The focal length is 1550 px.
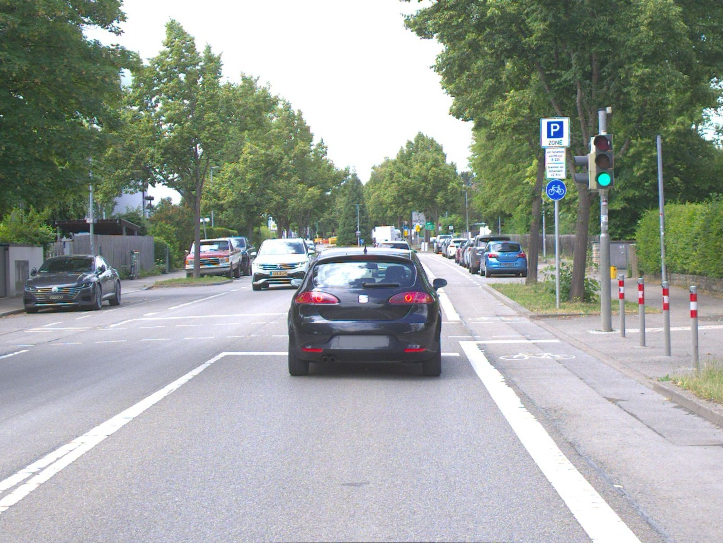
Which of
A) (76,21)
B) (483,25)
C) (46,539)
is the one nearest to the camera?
(46,539)

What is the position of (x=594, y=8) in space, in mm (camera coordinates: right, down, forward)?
(5001, -5600, 33174)

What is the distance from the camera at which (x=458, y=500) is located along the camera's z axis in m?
9.35

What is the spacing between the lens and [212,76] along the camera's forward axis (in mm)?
61922

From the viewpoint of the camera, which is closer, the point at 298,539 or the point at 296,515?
the point at 298,539

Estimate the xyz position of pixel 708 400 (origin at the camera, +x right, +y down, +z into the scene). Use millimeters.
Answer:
(3145, 1156, 13994)

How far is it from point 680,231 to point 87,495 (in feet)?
114

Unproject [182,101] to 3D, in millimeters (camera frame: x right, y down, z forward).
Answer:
(-7263, -6844, 62891)

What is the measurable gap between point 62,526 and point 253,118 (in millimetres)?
55048

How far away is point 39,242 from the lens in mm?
50039

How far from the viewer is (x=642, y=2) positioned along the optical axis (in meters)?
33.2

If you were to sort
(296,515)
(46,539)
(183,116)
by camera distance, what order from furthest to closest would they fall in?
(183,116), (296,515), (46,539)

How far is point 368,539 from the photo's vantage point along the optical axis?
8134 mm

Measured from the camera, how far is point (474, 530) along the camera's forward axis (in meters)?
8.34

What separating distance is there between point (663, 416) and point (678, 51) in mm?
18804

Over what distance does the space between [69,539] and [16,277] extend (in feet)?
132

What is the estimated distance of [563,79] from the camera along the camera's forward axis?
110ft

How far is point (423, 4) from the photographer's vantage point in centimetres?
3325

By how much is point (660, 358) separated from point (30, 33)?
2555 cm

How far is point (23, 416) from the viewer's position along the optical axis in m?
14.2

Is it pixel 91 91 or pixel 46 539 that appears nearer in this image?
pixel 46 539

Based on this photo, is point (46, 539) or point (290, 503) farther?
point (290, 503)

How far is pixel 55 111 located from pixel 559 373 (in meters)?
28.8
